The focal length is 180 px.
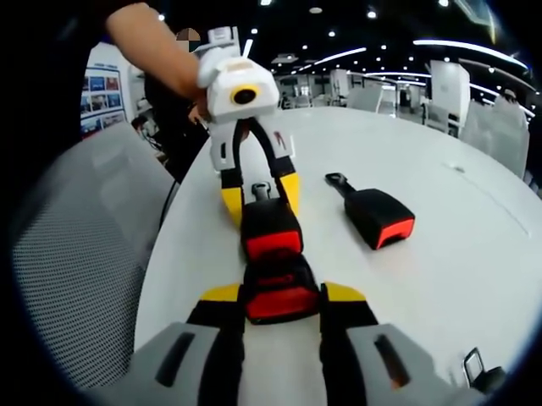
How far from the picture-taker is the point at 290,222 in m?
0.15

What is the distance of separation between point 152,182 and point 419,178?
0.48 m

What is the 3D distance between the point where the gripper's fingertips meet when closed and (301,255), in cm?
3.0

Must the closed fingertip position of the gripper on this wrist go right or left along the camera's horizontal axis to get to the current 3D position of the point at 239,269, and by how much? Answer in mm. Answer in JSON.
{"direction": "left", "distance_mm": 38}

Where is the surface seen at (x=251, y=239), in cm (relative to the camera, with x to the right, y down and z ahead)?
(-2.0, 2.5, 13.6)

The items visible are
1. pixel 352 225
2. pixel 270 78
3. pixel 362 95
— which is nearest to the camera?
pixel 270 78

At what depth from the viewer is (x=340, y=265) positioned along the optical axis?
0.14 metres

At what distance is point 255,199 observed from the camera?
24.4 centimetres

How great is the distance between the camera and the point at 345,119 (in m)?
0.74

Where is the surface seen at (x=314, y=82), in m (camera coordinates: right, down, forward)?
(1.288, -4.292, 4.954)

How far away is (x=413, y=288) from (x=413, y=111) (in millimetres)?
6427

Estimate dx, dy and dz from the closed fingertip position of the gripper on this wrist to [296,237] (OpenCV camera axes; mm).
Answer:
(12, -38, 15)

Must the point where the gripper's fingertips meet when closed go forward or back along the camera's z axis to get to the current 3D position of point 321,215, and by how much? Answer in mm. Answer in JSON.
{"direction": "forward", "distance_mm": 73}

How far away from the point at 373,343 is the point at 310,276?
0.07 metres

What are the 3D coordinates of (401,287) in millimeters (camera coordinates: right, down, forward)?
(101, 65, 108)

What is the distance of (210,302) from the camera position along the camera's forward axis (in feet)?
0.26

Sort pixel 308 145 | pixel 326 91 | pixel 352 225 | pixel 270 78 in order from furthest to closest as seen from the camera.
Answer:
pixel 326 91, pixel 308 145, pixel 352 225, pixel 270 78

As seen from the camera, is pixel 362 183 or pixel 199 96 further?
pixel 362 183

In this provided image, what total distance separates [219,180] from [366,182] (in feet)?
0.82

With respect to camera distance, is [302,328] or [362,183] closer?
[302,328]

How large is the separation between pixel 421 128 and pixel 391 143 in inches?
21.14

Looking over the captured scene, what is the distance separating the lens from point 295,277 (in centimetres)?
10.6

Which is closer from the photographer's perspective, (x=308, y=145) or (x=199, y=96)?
(x=199, y=96)

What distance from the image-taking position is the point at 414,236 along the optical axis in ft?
0.48

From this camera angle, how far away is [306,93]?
5.18m

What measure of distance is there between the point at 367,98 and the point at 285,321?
167.8cm

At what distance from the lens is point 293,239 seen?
0.14 m
